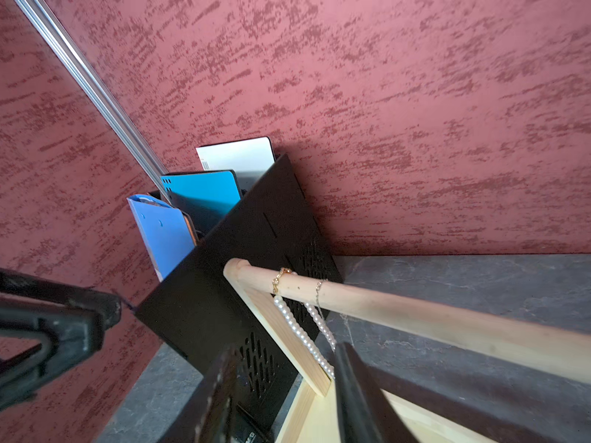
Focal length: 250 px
### For this image, determine the depth of pixel (31, 222). Round it.
approx. 45 cm

### I want to know how far pixel (469, 315) is from pixel (537, 185). Round it.
approx. 33 cm

### Which sits further from the lens, pixel (307, 410) or pixel (469, 315)?
pixel (307, 410)

### Which is nearer to us in this shot, pixel (94, 231) or pixel (447, 270)?
pixel (447, 270)

### distance from camera to pixel (84, 98)? Round it.
approx. 52 cm

### Compute the depth of pixel (537, 185) in camera coordinates. Round it.
approx. 34 cm

